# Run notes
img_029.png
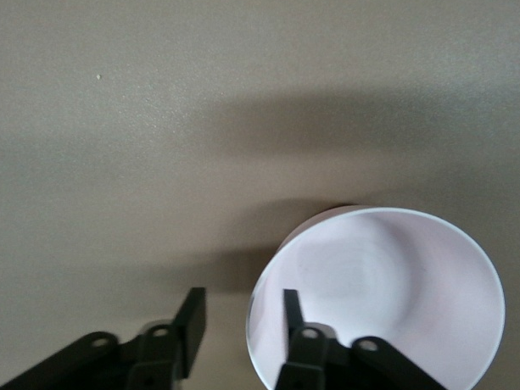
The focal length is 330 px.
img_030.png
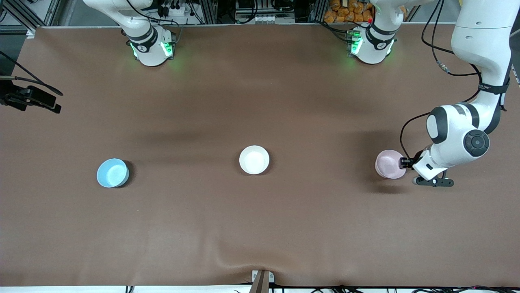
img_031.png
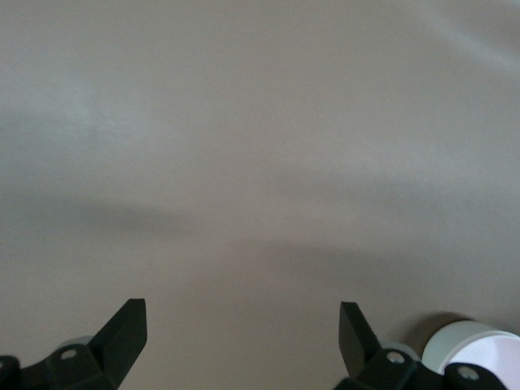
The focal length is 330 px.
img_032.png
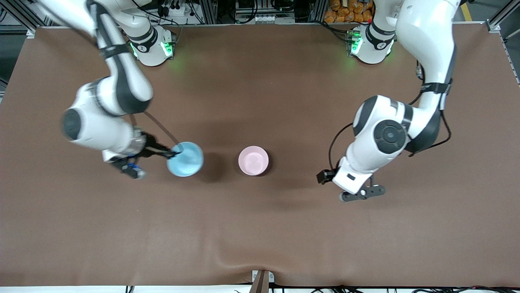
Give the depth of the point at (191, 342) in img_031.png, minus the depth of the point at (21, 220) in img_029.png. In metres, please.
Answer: 0.161 metres
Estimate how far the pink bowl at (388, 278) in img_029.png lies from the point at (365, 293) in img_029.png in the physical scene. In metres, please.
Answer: about 0.016 metres
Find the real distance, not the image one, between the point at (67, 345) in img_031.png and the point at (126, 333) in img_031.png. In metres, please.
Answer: about 0.025 metres
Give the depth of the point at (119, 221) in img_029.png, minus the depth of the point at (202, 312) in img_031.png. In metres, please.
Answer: -0.159 metres
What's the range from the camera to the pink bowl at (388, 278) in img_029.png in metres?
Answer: about 0.190 metres
